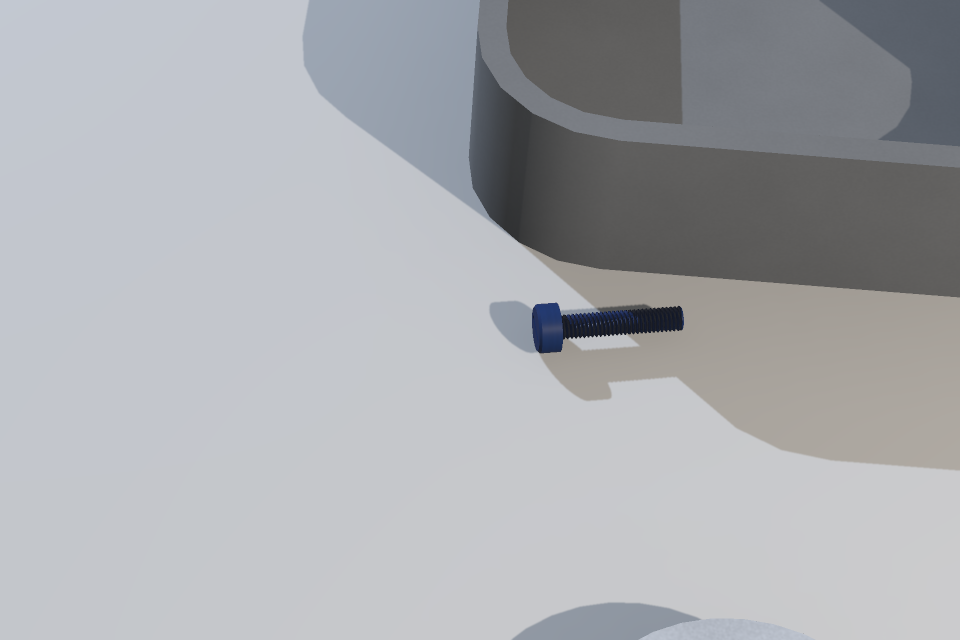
how much further is pixel 939,47 than the bolt at 598,324 from the cam
Roughly is fine. Answer in a sentence.
Answer:
Seen from the camera, pixel 939,47 lies further off than the bolt at 598,324 by about 3 inches.
Distance, the bolt at 598,324 to pixel 908,585? Roughly is fine. Answer in a sentence.
Answer:
The distance separating the bolt at 598,324 and pixel 908,585 is roughly 4 inches.
For this image, determine the depth of pixel 833,85. Roughly is fine. Answer in a sentence.
Answer:
In camera coordinates, pixel 833,85 has a depth of 18 inches.
Say whether pixel 908,585 is located less than 40 inches from the camera that shot this. Answer yes or no.
Answer:
yes
Pixel 756,331 closer than 30 inches to the lens? Answer yes or no.
Answer:
yes
Estimate how far from the lens pixel 928,50 is. Roughly is fine. Answer in a sentence.
Answer:
The distance between the camera and pixel 928,50 comes out to 19 inches.
From pixel 756,331, how far is pixel 928,50? Roughly is fine. Answer in a sentence.
Answer:
Pixel 756,331 and pixel 928,50 sit about 4 inches from each other.
